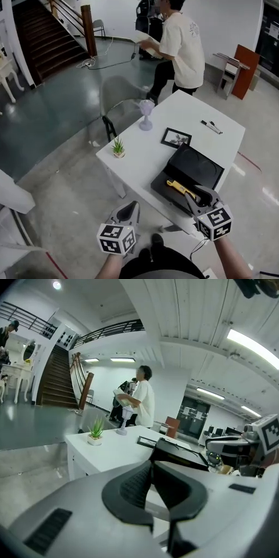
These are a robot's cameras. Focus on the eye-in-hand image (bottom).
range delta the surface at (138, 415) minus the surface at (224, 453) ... 1.05 m.
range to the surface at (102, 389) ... 3.97 m.
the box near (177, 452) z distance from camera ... 0.33 m.
